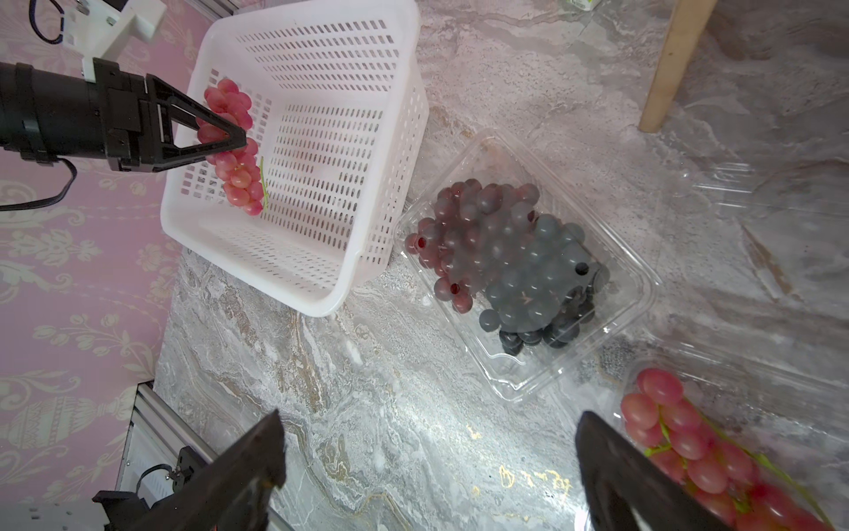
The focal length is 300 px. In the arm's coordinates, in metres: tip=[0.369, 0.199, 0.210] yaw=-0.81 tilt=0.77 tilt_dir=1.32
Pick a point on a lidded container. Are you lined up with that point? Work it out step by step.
Lidded container: at (518, 382)
Where the gripper would land, going straight down: (525, 356)
Gap right in the image ~ -0.007 m
Gap up in the image ~ -0.021 m
Image right, in the arm's axes = (cos(yaw), sin(yaw)) = (cos(-0.81), sin(-0.81)) = (0.689, -0.724)
Image up, in the arm's axes = (-sin(yaw), cos(yaw)) = (0.724, 0.689)
Move = gap right * image right + gap up * image up = -0.007 * (0.689, -0.724) + (-0.021) * (0.724, 0.689) = (-0.020, -0.009) m
Goal = tip + move = (0.369, 0.199) + (-0.020, -0.009) = (0.349, 0.190) m
Length of the move = sqrt((-0.020)**2 + (-0.009)**2) = 0.022 m
Lined up (within 0.02 m)? 0.022 >= 0.02, so no
